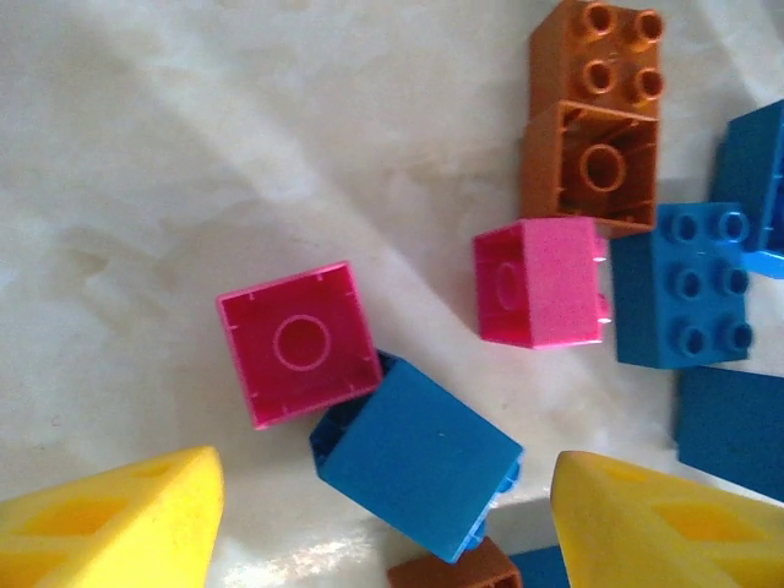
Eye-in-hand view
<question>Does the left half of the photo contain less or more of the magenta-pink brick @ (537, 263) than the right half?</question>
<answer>less</answer>
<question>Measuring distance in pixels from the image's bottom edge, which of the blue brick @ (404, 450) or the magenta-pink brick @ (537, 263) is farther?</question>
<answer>the magenta-pink brick</answer>
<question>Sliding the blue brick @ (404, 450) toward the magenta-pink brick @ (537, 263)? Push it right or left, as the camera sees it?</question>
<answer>right</answer>
